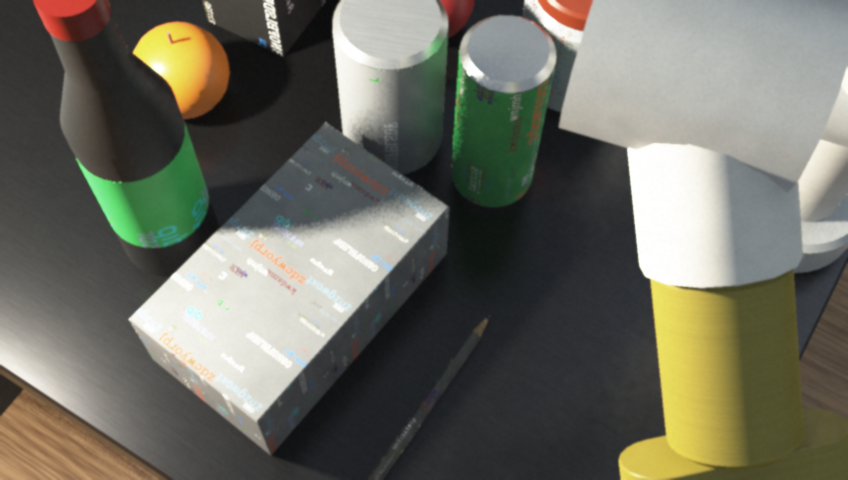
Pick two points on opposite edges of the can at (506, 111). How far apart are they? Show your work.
True span ≈ 5.1 cm
Endpoints: (456, 105), (544, 117)
Span in pixels = √((544 - 456)² + (117 - 105)²) = 89 px
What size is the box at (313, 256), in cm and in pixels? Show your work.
True span ≈ 17.2 cm
Endpoints: (195, 393), (391, 167)
Span in pixels = √((391 - 195)² + (393 - 167)²) = 299 px
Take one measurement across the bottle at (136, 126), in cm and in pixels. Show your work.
True span ≈ 5.8 cm
Endpoints: (72, 149), (180, 111)
Span in pixels = √((180 - 72)² + (149 - 111)²) = 114 px
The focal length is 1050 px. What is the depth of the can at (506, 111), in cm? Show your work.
Depth = focal length × true span / span in pixels = 1050 × 5.1 / 89 = 60.2 cm
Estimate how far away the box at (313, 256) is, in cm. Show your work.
Depth = focal length × true span / span in pixels = 1050 × 17.2 / 299 = 60.4 cm
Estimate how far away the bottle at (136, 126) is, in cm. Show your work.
Depth = focal length × true span / span in pixels = 1050 × 5.8 / 114 = 53.4 cm
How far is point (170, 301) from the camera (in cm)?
57.7
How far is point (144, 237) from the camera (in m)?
0.606
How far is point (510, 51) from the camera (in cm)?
57.0
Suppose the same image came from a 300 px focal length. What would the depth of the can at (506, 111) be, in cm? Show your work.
Depth = focal length × true span / span in pixels = 300 × 5.1 / 89 = 17.2 cm
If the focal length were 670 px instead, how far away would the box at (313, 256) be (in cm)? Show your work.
Depth = focal length × true span / span in pixels = 670 × 17.2 / 299 = 38.5 cm
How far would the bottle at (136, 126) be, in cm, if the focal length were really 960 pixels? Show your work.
Depth = focal length × true span / span in pixels = 960 × 5.8 / 114 = 48.8 cm
